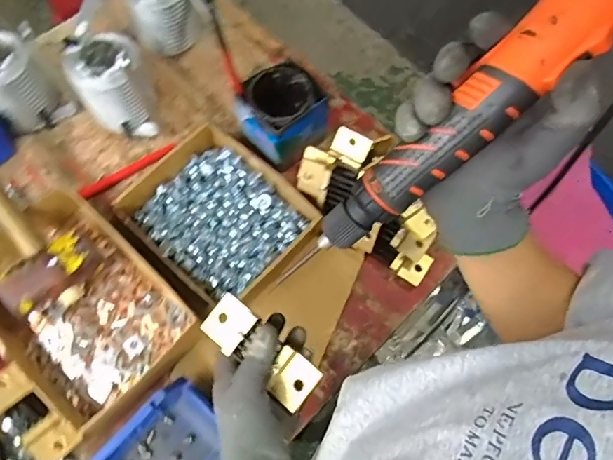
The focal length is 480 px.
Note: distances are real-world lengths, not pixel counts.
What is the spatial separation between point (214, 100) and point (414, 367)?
55.6 cm

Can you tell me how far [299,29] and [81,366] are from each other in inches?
70.29

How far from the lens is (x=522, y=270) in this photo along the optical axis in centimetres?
35.2

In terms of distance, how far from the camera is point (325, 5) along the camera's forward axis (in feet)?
6.07

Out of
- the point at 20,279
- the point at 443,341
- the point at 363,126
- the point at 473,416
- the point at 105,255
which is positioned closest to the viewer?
the point at 473,416

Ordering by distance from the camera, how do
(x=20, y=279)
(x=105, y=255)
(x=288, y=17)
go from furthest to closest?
(x=288, y=17) → (x=105, y=255) → (x=20, y=279)

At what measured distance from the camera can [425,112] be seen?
30.4cm

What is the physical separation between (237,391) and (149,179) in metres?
0.35

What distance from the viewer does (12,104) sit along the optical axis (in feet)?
2.20

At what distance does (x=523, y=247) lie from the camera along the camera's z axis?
0.35 meters

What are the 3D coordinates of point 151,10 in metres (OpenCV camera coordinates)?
(-0.224, -0.318, 0.690)

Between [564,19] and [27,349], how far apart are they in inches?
24.88

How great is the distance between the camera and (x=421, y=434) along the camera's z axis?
1.009 ft

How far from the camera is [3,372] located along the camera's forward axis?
539mm

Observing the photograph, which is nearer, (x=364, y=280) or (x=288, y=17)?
(x=364, y=280)

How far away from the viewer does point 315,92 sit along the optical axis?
63.4 cm

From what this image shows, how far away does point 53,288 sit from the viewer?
0.56 metres

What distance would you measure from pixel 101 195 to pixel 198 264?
0.19 meters

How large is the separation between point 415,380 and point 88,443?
406 mm

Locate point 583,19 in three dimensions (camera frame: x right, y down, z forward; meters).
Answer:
(0.151, -0.114, 0.265)

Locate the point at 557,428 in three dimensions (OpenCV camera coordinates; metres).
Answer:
(0.130, 0.103, 0.247)

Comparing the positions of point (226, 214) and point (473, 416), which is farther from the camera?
point (226, 214)

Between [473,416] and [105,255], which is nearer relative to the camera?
[473,416]
